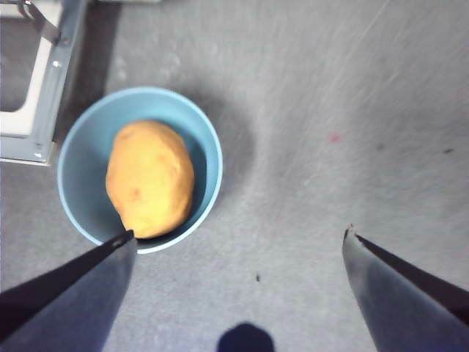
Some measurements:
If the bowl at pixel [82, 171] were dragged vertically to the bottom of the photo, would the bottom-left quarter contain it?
Yes
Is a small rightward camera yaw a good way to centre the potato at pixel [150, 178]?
No
